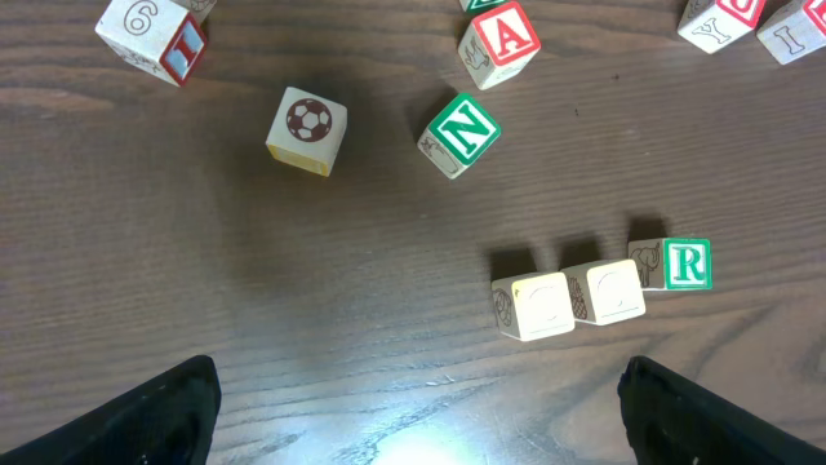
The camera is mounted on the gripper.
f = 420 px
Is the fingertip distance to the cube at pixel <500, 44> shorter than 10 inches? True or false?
True.
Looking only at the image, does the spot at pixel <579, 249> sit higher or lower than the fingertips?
Higher.
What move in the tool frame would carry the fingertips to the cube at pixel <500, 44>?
Right: 1.7 inches; up: 2.5 inches; forward: 6.7 inches.
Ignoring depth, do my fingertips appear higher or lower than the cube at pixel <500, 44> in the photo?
Lower.
